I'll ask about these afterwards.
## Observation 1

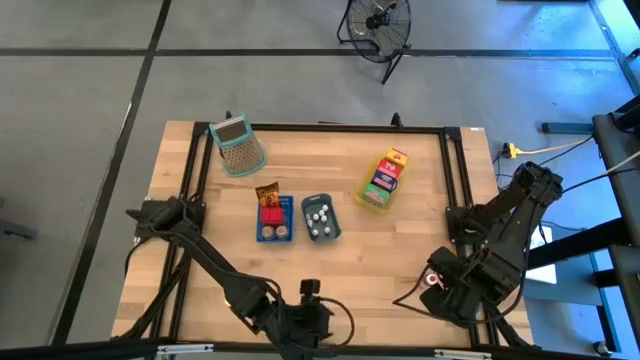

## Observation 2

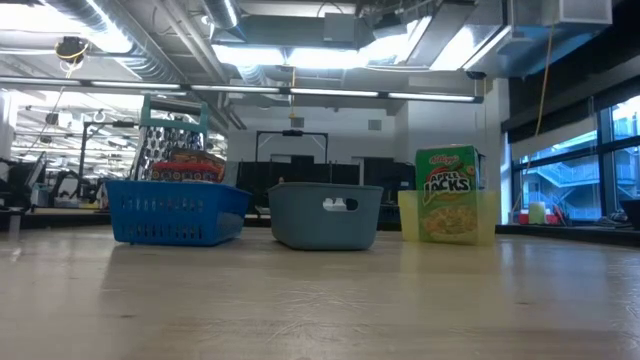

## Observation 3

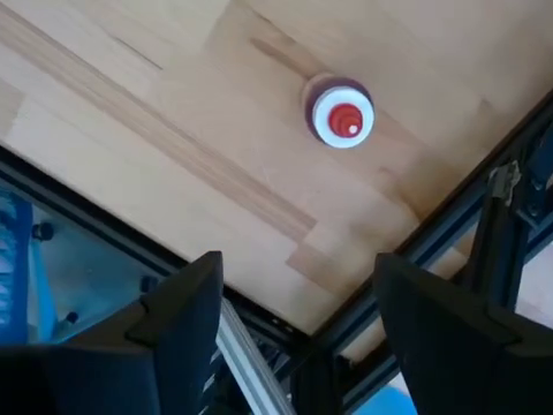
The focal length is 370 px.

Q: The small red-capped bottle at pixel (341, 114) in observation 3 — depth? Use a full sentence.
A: Relative to the camera, the small red-capped bottle at pixel (341, 114) in observation 3 sits at a depth of 0.169 m.
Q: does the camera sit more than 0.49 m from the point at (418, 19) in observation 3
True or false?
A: false
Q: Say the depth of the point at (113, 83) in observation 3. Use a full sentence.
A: The point at (113, 83) in observation 3 is at a depth of 0.261 m.
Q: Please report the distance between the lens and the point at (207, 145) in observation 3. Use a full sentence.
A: Looking through the camera, the point at (207, 145) in observation 3 is about 0.277 m away.
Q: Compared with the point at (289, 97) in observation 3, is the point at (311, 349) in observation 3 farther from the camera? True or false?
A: true
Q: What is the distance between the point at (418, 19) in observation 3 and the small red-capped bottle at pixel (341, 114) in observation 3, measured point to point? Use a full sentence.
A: A string stretched from the point at (418, 19) in observation 3 to the small red-capped bottle at pixel (341, 114) in observation 3 would measure 0.124 m.
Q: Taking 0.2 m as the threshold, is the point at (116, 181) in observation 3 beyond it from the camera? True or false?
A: true
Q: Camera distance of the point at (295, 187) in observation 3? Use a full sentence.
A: The distance from the camera to the point at (295, 187) in observation 3 is 0.288 m.
